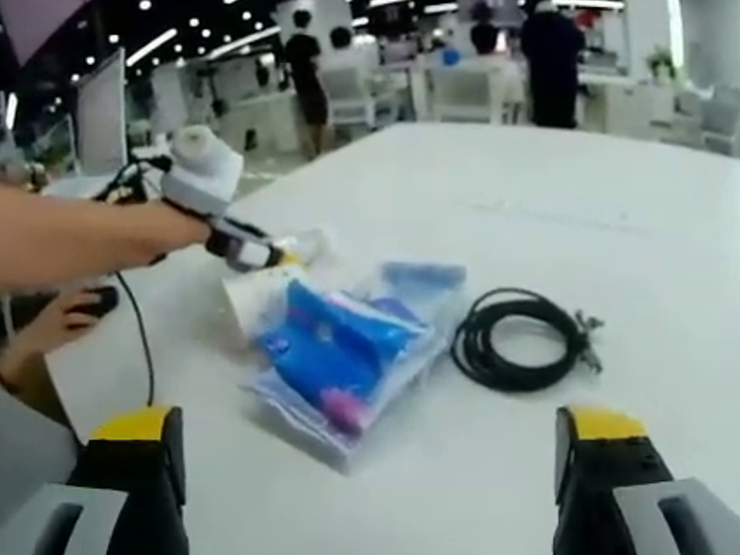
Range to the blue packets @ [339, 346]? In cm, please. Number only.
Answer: 28.9
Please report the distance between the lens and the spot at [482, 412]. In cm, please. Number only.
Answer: 25.1
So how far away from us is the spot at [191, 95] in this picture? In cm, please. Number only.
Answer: 480.0
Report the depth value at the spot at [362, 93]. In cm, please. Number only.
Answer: 270.8
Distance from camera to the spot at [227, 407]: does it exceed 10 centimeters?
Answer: yes
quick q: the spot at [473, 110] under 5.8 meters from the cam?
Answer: yes
